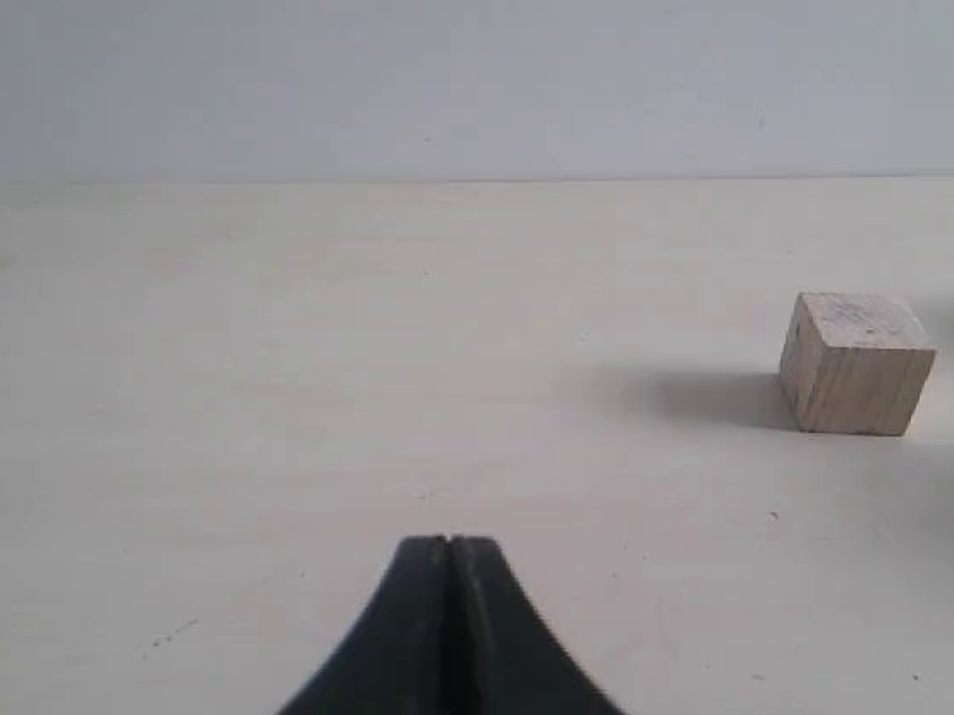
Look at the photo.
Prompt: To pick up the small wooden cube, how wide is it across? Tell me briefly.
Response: I'd put it at 7.2 cm.

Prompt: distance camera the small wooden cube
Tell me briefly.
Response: It's about 38.6 cm away.

